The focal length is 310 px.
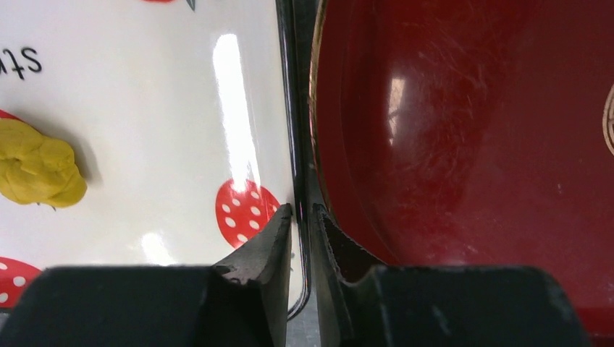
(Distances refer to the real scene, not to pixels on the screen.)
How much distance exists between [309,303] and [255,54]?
0.145m

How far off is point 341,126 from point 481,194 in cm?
7.7

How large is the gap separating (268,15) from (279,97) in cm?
3.3

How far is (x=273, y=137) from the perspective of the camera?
0.483 feet

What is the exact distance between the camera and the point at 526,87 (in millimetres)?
125

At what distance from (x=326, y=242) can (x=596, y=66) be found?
0.407 feet

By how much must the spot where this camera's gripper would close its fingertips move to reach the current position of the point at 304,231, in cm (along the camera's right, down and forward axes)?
(0.1, 1.3, 1.5)

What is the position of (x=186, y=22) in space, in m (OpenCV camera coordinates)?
(-0.049, -0.063, 0.129)

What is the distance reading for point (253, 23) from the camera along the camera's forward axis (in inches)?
4.96

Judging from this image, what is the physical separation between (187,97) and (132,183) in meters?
0.062

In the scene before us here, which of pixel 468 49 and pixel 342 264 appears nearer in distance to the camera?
pixel 342 264

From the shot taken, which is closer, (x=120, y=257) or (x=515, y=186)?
(x=515, y=186)

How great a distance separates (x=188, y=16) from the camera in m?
0.128

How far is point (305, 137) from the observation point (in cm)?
14.5

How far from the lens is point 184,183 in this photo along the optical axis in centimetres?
16.7

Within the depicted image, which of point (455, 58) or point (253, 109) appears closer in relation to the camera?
point (455, 58)

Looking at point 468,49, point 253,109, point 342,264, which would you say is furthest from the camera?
point 253,109

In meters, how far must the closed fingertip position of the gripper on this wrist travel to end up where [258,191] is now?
0.028

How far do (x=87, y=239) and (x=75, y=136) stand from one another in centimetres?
7.2

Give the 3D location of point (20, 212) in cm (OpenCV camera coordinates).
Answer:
(-17.6, 2.3, 19.1)

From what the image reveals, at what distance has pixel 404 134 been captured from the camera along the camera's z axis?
0.140 m

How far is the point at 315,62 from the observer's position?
0.404 ft

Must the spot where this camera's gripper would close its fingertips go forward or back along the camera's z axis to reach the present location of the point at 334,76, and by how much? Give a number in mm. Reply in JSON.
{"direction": "back", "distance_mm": 23}

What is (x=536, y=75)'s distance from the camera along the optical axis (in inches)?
4.83

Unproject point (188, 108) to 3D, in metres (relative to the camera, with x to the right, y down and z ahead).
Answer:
(-0.055, -0.032, 0.147)

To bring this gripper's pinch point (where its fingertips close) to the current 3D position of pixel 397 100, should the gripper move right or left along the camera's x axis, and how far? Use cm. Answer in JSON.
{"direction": "right", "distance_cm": 4.1}

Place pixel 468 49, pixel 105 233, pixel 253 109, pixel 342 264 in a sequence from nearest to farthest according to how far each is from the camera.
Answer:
pixel 342 264
pixel 468 49
pixel 253 109
pixel 105 233
